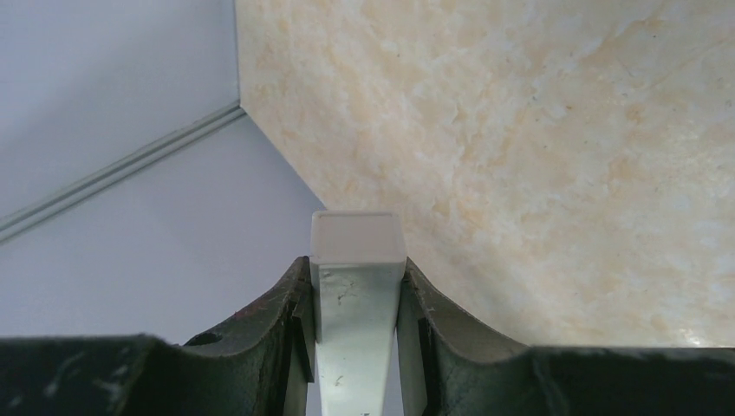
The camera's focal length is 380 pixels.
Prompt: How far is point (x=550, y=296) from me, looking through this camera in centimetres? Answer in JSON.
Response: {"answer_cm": 44.0}

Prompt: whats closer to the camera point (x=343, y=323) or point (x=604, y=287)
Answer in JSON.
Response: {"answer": "point (x=343, y=323)"}

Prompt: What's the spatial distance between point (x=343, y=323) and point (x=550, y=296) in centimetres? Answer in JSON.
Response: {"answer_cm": 39.5}

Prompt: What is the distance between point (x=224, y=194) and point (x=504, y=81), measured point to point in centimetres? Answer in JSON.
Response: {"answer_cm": 66.5}

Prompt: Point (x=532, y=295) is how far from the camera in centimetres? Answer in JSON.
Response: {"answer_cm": 46.4}

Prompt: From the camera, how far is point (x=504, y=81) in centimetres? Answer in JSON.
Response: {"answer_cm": 32.4}

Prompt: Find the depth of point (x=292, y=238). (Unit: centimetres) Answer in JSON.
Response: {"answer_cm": 82.6}

